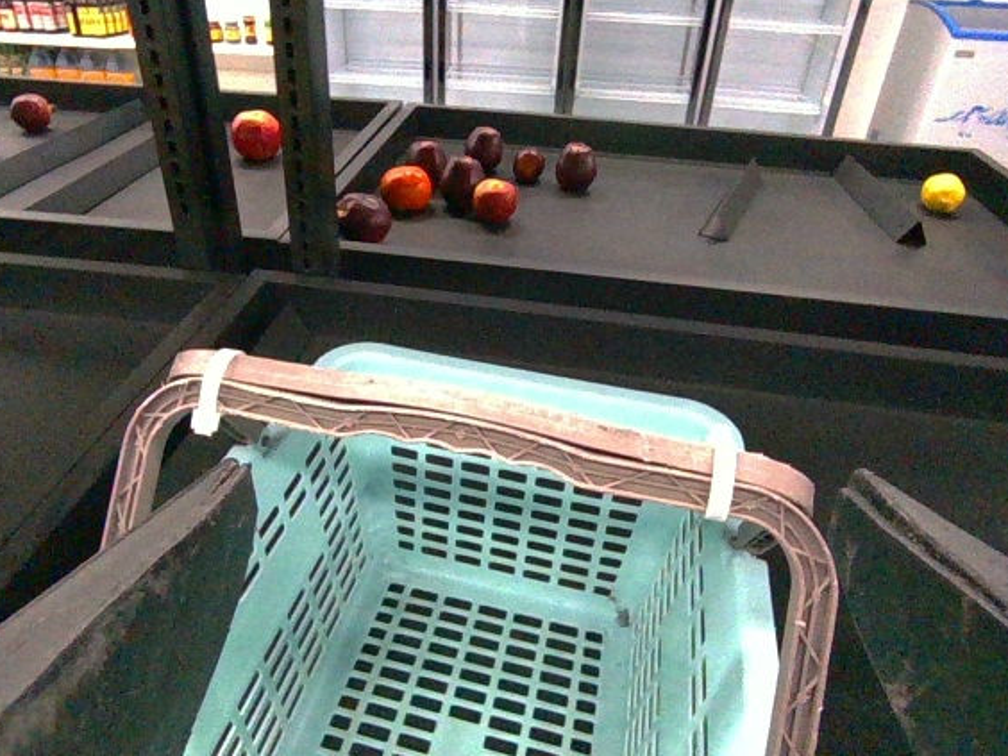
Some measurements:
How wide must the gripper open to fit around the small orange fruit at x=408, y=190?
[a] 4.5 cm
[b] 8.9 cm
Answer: [b]
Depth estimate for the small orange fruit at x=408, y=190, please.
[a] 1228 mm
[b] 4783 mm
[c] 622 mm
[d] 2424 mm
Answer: [a]
